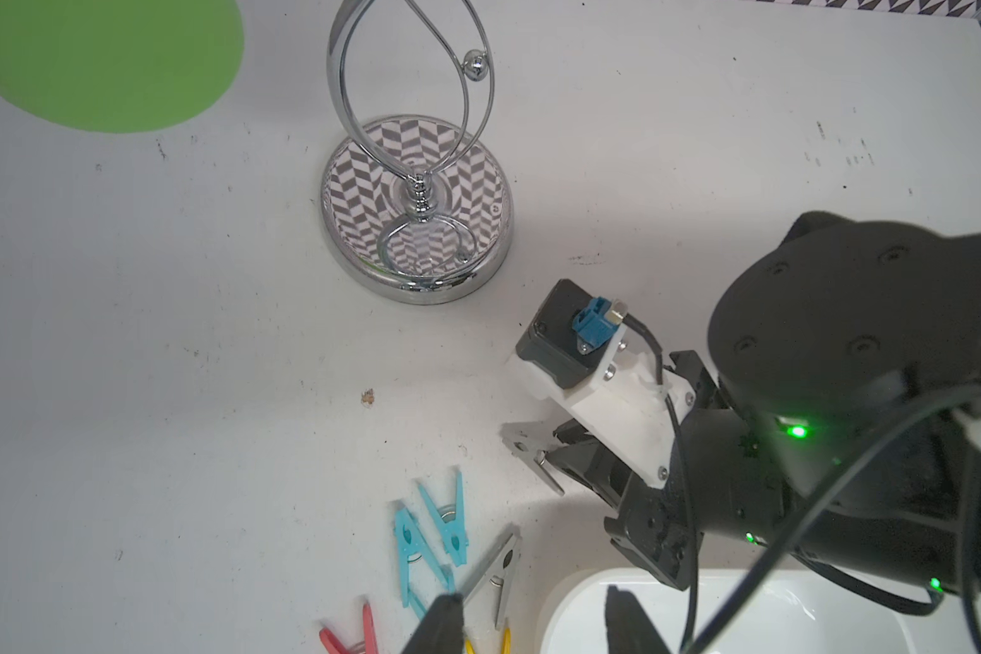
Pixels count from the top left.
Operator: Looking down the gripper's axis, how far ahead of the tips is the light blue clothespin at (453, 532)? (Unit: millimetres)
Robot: 144 mm.
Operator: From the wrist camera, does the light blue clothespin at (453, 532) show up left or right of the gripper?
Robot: Left.
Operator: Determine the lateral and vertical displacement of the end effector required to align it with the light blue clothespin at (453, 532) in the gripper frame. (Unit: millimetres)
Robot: Left: 33 mm, down: 145 mm.
